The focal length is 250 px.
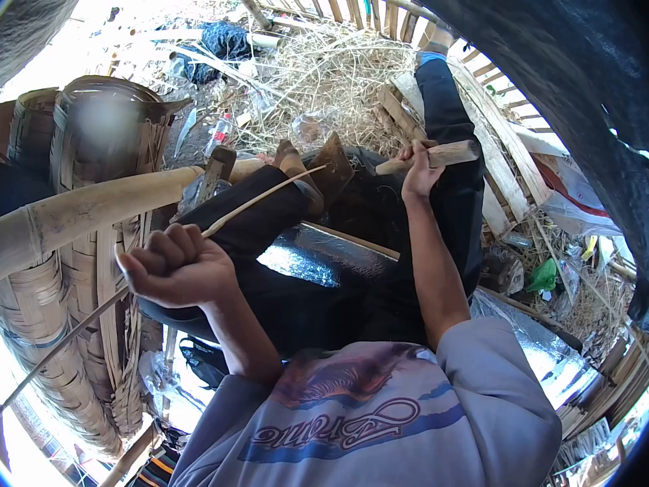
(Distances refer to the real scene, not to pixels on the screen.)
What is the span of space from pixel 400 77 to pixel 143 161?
30.02 inches

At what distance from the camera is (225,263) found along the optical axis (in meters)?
0.233

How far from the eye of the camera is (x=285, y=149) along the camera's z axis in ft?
2.038

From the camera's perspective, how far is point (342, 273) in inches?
21.54

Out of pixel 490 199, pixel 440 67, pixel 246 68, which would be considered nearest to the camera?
pixel 440 67

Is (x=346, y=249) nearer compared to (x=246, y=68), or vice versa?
(x=346, y=249)

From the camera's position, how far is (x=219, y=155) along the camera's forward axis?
514 mm

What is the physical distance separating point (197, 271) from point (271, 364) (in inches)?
6.69

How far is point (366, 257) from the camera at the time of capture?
1.794 ft

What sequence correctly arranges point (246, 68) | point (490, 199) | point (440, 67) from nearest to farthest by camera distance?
point (440, 67) → point (490, 199) → point (246, 68)

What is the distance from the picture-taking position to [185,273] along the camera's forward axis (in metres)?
0.182

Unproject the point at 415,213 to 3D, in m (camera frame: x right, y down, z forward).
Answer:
(0.160, -0.053, 0.414)

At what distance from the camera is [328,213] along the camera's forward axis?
76.2 centimetres

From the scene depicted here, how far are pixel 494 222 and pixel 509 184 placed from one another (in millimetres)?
150

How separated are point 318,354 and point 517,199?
0.757m

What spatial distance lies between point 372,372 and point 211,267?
233 millimetres

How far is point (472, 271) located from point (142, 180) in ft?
2.182

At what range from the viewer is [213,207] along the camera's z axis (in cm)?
35.6

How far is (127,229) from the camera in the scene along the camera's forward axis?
1.471 feet

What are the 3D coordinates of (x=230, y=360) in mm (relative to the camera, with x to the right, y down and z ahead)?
(-118, 150, 277)

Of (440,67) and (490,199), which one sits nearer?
(440,67)

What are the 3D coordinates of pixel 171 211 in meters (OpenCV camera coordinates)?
(-0.429, -0.090, 0.600)
